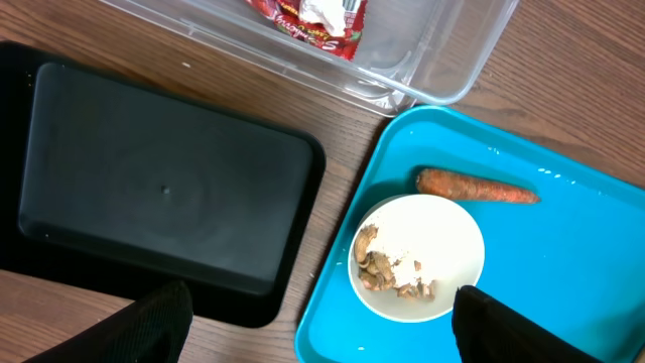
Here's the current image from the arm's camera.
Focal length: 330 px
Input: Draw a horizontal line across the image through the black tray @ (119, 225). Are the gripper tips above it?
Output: no
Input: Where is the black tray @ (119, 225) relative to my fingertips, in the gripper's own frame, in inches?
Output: left by 7.7 in, down by 4.0 in and forward by 7.5 in
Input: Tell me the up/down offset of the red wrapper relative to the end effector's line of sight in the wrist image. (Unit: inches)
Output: up by 2.7 in
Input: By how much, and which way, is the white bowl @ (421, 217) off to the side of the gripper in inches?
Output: right by 3.6 in
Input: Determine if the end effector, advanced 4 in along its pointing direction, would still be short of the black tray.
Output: yes
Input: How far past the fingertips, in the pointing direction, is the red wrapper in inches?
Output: about 8.3 in
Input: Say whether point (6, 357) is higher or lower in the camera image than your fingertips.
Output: lower
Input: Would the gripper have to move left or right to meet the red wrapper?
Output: left
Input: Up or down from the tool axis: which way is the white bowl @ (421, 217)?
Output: down
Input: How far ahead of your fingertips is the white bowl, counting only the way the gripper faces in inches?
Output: about 7.3 in
